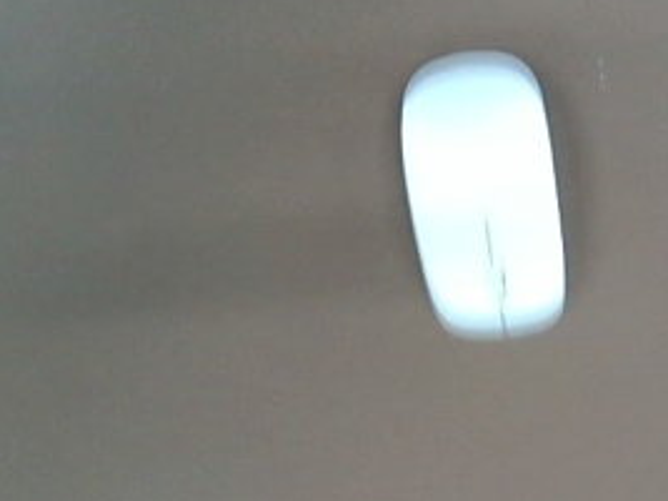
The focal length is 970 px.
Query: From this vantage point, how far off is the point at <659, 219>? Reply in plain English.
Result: Looking through the camera, the point at <659, 219> is about 15.2 inches away.
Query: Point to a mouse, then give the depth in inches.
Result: <484, 226>, 15.6 inches
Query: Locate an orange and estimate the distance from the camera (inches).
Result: I can't tell, because I don't see any orange.
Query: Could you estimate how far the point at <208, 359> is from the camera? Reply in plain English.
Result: The camera sees the point at <208, 359> at a depth of 17.8 inches.
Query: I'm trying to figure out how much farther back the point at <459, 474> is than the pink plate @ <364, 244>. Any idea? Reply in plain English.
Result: I can't answer that: there isn't a pink plate in the photo.
